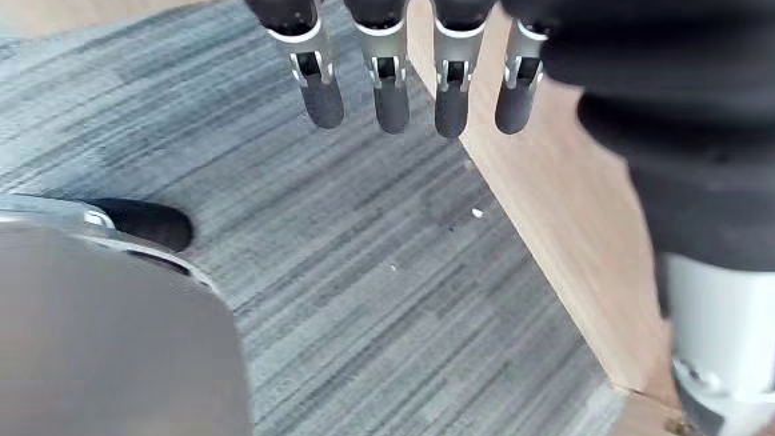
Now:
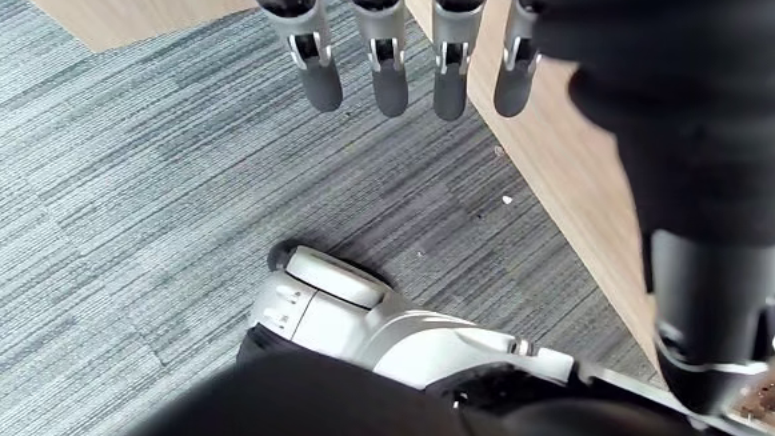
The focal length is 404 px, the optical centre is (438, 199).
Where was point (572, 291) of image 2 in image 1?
[535, 302]
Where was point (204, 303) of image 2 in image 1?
hidden
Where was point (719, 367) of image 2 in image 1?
on the gripper
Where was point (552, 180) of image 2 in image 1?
[522, 196]
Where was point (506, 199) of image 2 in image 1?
[476, 212]
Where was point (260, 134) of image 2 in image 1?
[222, 139]
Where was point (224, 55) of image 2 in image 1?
[180, 49]
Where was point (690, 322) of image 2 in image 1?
on the gripper
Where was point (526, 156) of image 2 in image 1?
[498, 171]
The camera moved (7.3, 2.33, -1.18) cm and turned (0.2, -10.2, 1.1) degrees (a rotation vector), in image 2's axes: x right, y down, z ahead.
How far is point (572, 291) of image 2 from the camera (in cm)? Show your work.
Same point in image 1: (535, 302)
Lens distortion: small
Corrected for the turn = (535, 302) rotated by (-0.2, 10.2, -1.1) degrees = (618, 307)
Parallax in x = 618 − 572 = 46 px
Pixels from centre = 618 − 438 = 180 px
Depth = (focal length × move right − pixels from centre × move ahead) / parallax = (404 × 7.3 − 180 × (-1.18)) / 46 = (2949.2 − (-212.4)) / 46 = 3161.6 / 46 = 68.7 cm
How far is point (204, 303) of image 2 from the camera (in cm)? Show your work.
Same point in image 1: hidden, so can't triangulate
Depth by eye ≈ 56.5 cm
